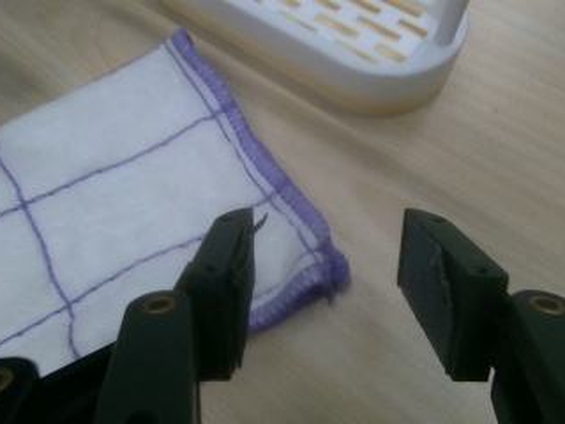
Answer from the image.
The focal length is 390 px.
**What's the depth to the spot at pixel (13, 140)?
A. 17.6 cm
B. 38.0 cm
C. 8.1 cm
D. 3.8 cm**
A

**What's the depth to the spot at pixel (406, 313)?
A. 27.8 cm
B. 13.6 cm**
B

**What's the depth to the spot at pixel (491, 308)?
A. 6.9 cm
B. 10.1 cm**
A

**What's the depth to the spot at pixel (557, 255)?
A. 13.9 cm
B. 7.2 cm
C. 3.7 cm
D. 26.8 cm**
A

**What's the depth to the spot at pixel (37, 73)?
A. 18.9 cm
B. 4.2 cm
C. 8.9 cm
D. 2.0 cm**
A

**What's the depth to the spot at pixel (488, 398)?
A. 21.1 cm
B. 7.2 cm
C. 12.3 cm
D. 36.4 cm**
C

